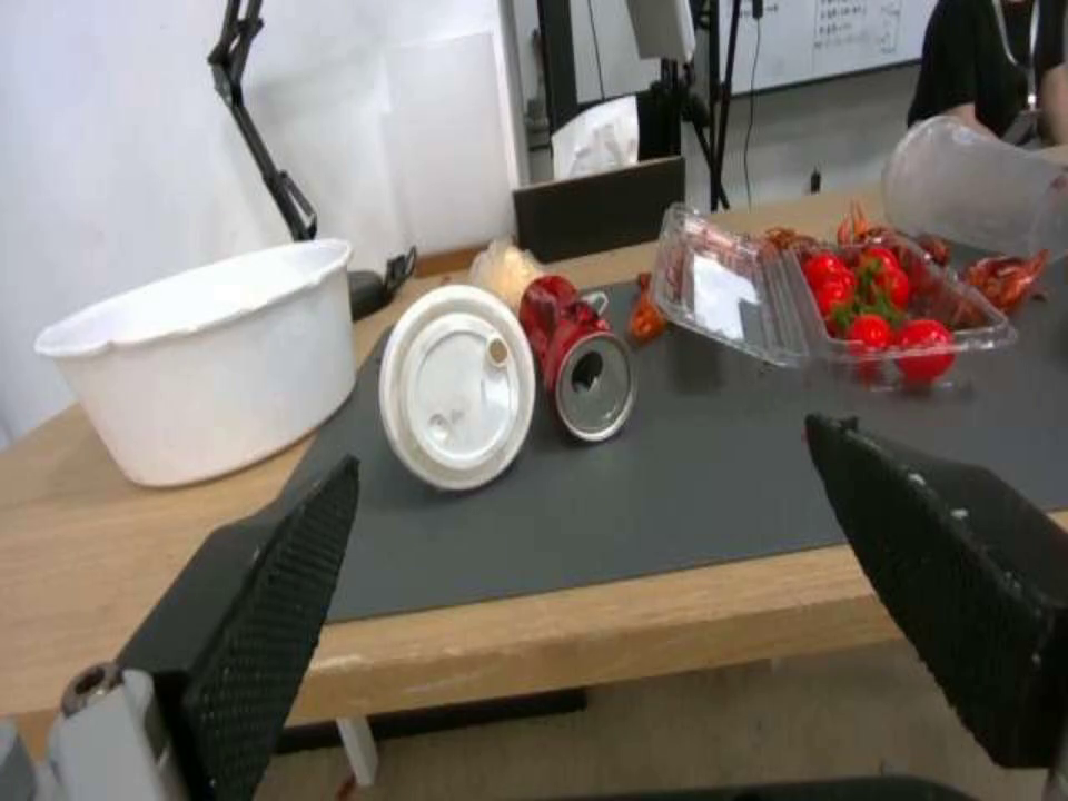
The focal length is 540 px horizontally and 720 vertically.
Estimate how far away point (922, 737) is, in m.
1.00
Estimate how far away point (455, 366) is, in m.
0.30
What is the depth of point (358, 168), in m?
0.80
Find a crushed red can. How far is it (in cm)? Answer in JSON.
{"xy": [587, 371], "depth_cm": 33.7}
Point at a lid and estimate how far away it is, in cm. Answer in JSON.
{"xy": [457, 387], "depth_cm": 30.2}
